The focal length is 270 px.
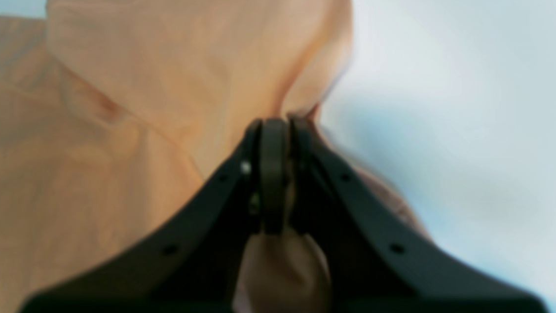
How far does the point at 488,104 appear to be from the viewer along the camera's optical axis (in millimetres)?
118

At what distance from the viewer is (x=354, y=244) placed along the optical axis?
66 millimetres

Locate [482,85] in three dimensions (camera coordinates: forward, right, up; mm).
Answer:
(120, 93, 32)

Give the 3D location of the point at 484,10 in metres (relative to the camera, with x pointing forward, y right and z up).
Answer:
(0.123, 0.098, 0.069)

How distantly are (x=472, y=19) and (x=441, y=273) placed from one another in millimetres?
130

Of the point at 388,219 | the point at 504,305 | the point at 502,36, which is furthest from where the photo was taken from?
the point at 502,36

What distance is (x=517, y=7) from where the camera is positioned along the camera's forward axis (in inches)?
4.66

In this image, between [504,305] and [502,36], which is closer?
[504,305]

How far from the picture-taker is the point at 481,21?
4.83 inches

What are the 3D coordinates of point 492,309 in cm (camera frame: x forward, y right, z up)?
(3.8, 3.1, -2.2)

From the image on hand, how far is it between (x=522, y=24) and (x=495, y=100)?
0.04m

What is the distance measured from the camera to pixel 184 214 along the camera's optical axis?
70 mm

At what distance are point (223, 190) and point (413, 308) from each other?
5.6cm

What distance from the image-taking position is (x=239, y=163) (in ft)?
0.30

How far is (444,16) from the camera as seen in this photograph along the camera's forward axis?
0.422ft

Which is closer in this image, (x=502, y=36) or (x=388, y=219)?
(x=388, y=219)

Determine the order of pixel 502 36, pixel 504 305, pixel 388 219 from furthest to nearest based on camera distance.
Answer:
pixel 502 36
pixel 388 219
pixel 504 305

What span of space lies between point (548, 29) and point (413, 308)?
14.8 centimetres

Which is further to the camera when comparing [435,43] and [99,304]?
[435,43]

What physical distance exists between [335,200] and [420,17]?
4.48 inches

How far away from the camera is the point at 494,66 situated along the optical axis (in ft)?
0.39

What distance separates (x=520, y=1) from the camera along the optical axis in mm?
118

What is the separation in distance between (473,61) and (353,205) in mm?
104
